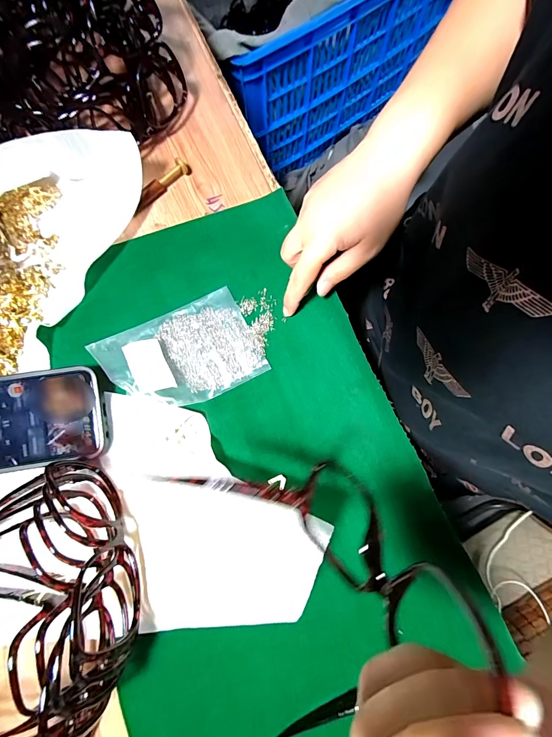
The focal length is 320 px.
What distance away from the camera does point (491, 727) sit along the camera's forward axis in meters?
0.066

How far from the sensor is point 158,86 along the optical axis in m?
0.367

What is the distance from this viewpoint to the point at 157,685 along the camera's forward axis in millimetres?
248

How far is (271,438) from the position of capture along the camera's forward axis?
0.947 ft

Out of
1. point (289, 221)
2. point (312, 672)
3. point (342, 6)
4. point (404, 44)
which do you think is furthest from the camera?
point (404, 44)

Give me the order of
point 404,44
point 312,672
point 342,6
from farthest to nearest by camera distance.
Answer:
point 404,44, point 342,6, point 312,672

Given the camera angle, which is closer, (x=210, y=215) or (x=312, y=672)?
(x=312, y=672)

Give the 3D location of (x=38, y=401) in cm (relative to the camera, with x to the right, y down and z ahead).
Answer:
(-19.8, 2.8, 27.8)

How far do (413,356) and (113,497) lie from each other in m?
0.265

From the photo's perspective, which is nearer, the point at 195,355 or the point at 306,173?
the point at 195,355

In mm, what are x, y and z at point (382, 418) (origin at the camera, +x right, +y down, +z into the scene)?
(96, 45, 284)

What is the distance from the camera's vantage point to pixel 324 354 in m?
0.301

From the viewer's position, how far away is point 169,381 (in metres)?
0.293

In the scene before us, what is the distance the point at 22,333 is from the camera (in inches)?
11.96

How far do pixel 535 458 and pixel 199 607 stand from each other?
0.248 m

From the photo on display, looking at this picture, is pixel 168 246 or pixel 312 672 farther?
pixel 168 246

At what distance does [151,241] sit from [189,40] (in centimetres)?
26.4

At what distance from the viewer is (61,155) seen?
0.316 m

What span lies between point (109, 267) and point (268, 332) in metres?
0.166

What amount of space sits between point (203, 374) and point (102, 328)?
0.107 m

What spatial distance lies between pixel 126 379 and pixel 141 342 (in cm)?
3.5

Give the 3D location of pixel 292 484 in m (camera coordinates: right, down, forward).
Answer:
(0.015, 0.100, 0.274)

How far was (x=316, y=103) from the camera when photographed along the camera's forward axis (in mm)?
709
